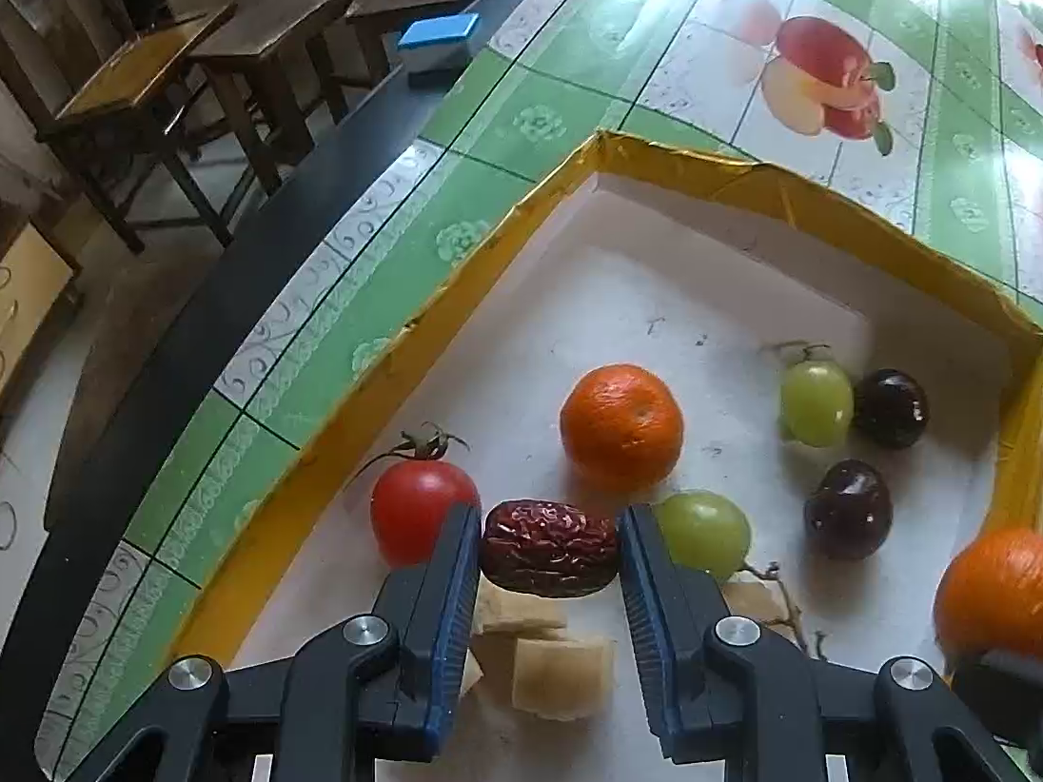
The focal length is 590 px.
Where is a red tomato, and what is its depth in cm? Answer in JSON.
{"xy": [413, 494], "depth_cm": 15.0}
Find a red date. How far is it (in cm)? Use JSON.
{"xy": [556, 550], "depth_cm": 11.3}
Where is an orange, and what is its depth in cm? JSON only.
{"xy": [619, 417], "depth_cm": 15.4}
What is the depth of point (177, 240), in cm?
127.1
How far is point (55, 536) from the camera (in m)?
0.17
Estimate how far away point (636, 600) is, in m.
0.10
